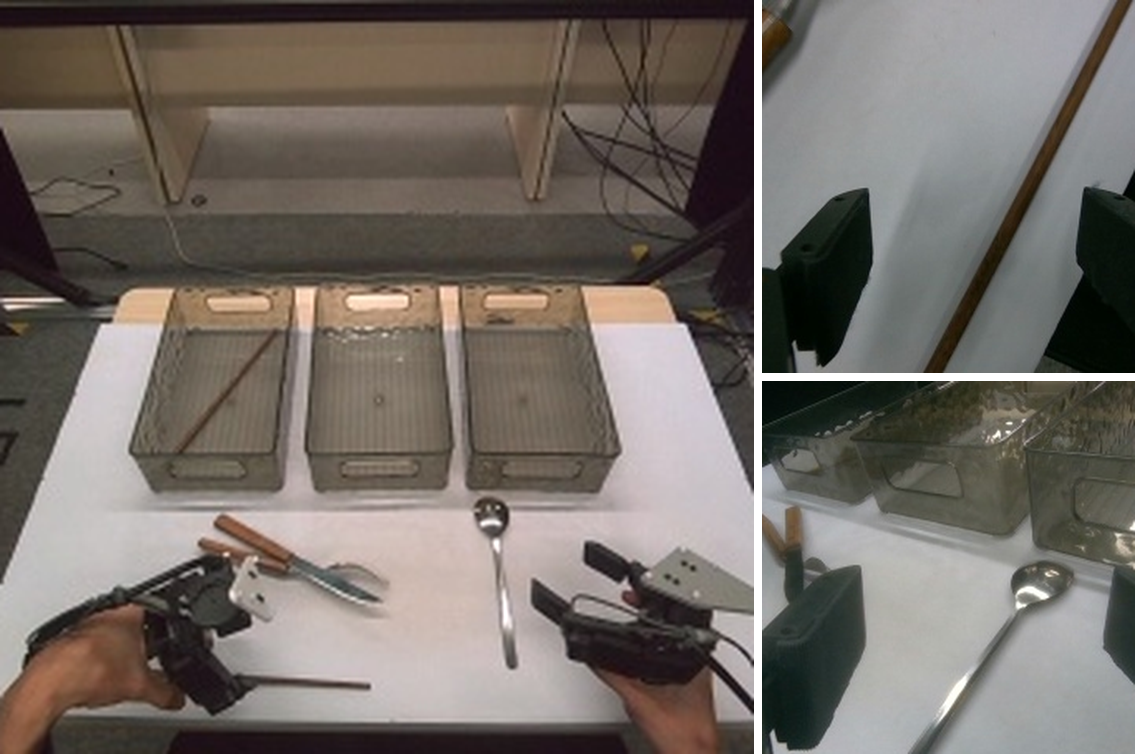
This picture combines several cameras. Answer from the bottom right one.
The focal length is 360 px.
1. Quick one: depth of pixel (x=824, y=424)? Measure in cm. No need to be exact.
It's roughly 49 centimetres from the lens.
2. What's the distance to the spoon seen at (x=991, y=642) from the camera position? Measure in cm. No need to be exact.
Depth: 21 centimetres.
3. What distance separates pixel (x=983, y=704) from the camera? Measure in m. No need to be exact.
I'd estimate 0.18 metres.
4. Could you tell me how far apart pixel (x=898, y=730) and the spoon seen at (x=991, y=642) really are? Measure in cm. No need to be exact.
Roughly 7 centimetres.
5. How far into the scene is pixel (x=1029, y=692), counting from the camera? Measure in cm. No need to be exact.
18 centimetres or so.
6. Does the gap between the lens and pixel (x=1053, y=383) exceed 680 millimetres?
No
